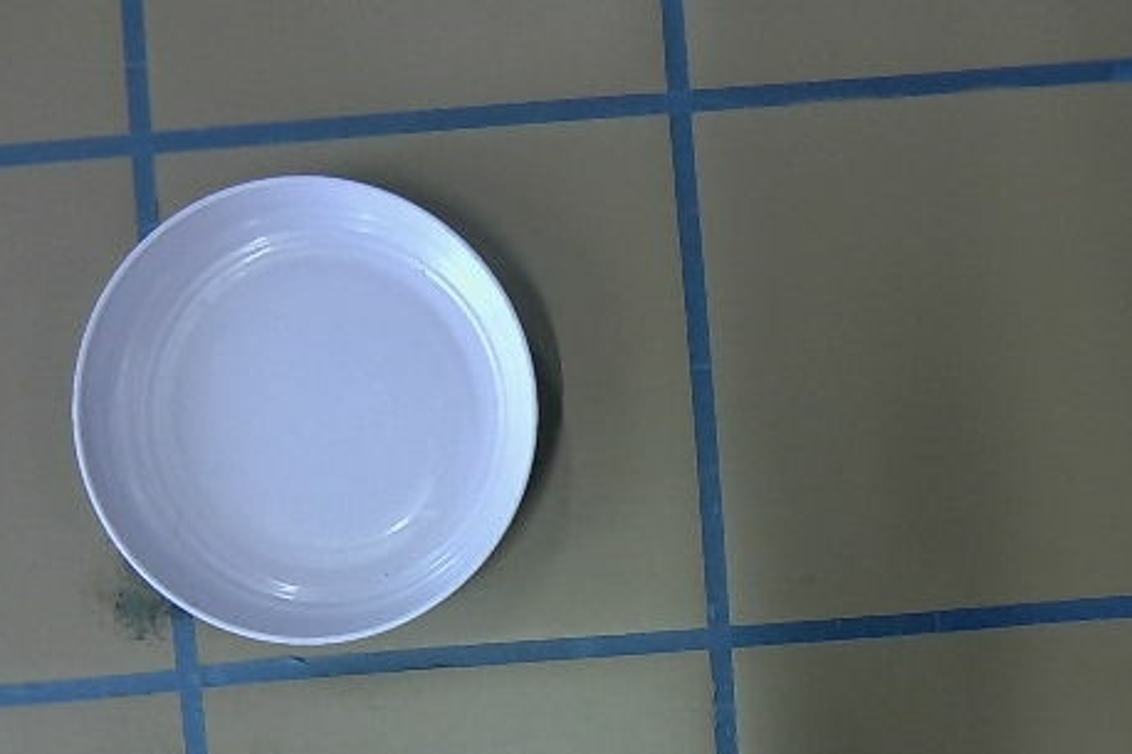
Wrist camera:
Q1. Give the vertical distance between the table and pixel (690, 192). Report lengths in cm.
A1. 0.0 cm

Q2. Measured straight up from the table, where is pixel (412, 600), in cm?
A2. 1.7 cm

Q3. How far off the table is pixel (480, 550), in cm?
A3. 2.1 cm

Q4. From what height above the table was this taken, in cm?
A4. 51.2 cm

